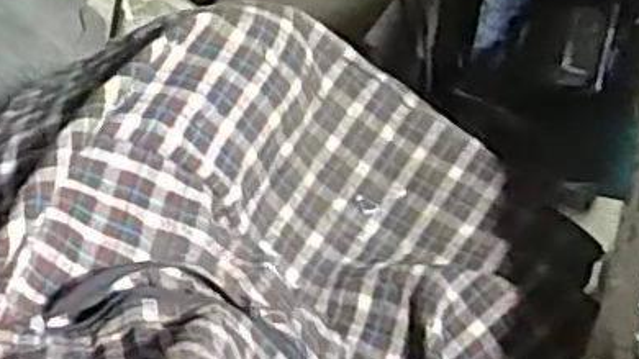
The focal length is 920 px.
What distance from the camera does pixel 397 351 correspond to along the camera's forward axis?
661mm

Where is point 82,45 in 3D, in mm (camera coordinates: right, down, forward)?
(-318, -182, 1225)

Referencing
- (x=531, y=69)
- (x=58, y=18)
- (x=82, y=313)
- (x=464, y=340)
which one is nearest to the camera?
(x=82, y=313)

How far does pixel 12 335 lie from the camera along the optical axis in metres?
0.459

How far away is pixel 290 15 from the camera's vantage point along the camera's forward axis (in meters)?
0.725

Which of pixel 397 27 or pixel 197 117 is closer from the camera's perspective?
pixel 197 117

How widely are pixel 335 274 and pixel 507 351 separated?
136 millimetres

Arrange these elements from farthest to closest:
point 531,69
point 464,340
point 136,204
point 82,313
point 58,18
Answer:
point 58,18
point 531,69
point 464,340
point 136,204
point 82,313

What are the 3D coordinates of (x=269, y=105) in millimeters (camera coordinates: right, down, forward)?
(-38, -54, 686)

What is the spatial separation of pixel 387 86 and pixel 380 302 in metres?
0.184

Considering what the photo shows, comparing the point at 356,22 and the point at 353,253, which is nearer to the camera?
the point at 353,253

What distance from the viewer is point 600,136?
3.596 ft

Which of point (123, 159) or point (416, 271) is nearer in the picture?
point (123, 159)

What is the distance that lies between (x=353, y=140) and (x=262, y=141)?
9.4cm

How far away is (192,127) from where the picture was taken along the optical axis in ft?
2.085

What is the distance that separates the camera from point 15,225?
50.6cm

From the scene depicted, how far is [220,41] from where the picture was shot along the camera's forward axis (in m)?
0.677

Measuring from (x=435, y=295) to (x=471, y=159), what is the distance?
0.449ft

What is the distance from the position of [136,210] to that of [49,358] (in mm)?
161

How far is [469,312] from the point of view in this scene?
67.9 cm

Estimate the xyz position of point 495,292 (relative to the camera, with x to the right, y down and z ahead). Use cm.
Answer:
(12.4, 8.2, 68.2)

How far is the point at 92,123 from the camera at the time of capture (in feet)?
1.873

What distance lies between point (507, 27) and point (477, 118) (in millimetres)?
119
